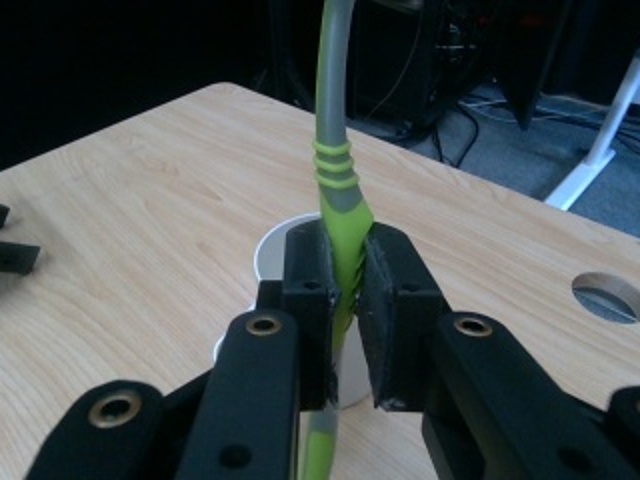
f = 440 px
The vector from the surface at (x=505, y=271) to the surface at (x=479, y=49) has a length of 1.79 metres.
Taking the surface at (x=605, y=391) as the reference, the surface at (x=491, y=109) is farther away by 1.68 metres.
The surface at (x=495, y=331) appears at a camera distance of 0.07 metres.
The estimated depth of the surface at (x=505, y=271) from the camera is 0.35 metres.
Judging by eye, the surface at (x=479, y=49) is 1.85 metres from the camera.
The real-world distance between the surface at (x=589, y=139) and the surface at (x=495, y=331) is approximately 2.00 metres.
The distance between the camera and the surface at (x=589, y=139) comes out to 1.74 metres.
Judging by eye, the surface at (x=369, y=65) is 1.60 metres from the camera.
